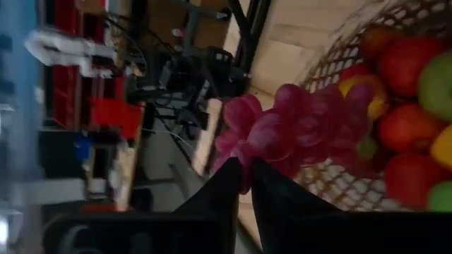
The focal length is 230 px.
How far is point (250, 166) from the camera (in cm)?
10.0
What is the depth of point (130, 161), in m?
2.515
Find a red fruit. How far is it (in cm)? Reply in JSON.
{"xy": [414, 173], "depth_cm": 29.2}
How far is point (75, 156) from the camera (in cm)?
463.2
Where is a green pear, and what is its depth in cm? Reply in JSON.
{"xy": [435, 78], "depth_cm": 24.9}
